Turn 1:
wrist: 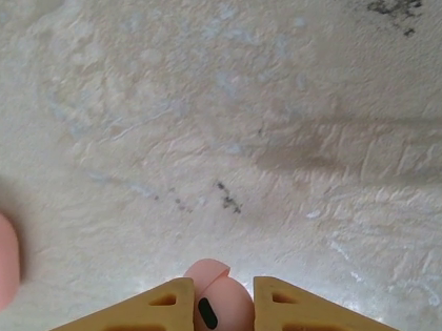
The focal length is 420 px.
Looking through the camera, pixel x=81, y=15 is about 132 mm away.
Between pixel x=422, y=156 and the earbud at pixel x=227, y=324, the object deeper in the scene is pixel x=422, y=156.
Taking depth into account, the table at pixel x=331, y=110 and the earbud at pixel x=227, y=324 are 62 mm apart.
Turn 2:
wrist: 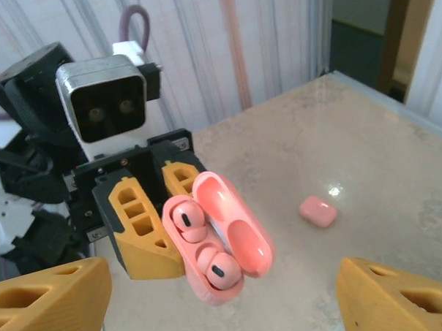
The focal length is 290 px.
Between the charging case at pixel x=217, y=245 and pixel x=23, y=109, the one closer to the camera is the charging case at pixel x=217, y=245.
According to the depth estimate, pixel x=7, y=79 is 206 mm from the camera.
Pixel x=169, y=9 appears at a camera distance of 633 mm.
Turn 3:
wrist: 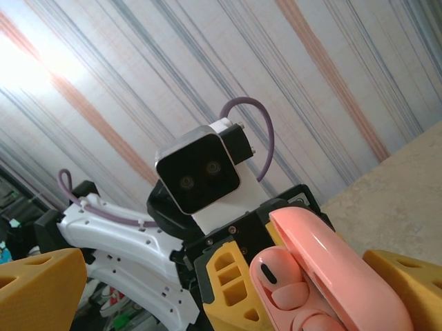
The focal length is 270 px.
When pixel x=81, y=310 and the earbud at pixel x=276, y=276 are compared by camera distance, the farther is pixel x=81, y=310.
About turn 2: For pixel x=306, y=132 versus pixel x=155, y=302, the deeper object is pixel x=306, y=132.
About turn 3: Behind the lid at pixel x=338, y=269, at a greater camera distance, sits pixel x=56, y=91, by 581 mm.
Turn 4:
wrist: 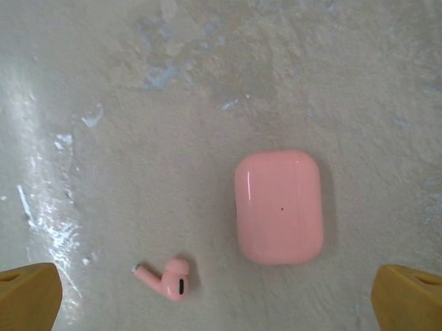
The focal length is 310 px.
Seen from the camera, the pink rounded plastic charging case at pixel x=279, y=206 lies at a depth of 157 mm.
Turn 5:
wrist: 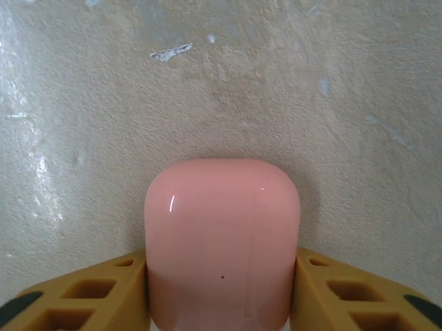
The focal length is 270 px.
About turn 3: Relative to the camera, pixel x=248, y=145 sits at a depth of 172 mm.
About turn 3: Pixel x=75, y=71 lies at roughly 646 mm from the camera.
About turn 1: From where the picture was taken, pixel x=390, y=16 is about 101 mm away.
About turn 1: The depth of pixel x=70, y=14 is 133 mm.
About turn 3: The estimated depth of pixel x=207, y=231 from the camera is 180 mm.
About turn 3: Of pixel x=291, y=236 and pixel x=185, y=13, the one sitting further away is pixel x=185, y=13.
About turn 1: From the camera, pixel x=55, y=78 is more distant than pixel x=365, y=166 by 28 mm.
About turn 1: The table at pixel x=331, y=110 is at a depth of 113 mm.
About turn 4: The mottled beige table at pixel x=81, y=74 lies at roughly 178 mm from the camera.
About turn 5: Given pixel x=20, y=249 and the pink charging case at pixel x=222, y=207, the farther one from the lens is pixel x=20, y=249.
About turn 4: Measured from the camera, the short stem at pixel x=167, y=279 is 164 mm away.
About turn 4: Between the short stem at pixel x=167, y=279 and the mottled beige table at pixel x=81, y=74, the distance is 126 mm.
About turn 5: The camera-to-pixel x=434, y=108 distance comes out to 87 mm.
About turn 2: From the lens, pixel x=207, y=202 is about 154 mm away.
